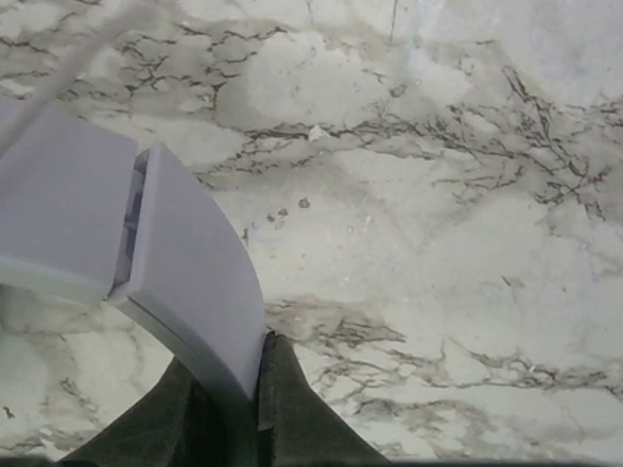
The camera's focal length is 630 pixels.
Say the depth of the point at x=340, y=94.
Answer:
about 12.2 inches
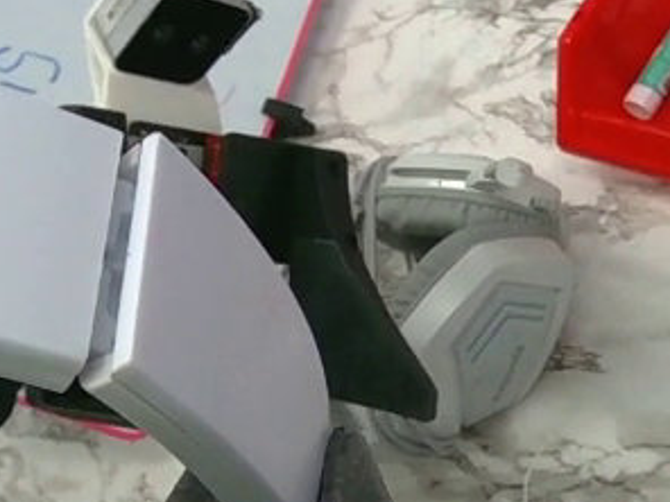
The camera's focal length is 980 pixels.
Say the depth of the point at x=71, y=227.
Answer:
about 3.3 inches
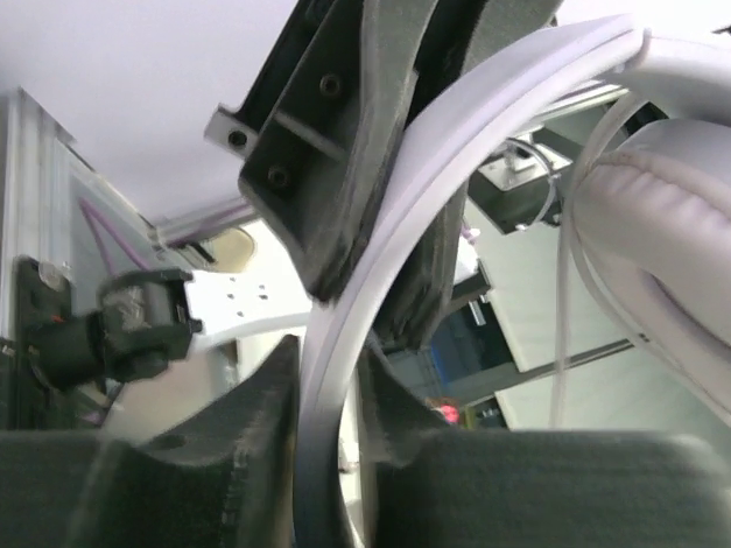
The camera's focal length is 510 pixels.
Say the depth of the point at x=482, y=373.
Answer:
about 102.7 inches
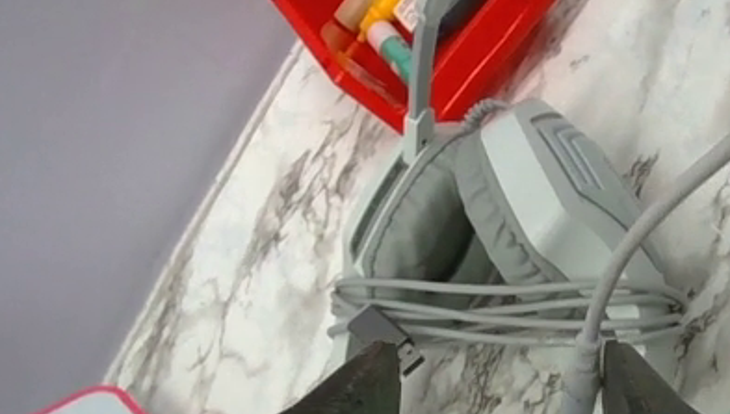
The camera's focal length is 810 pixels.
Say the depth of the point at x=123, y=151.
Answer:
about 25.3 inches
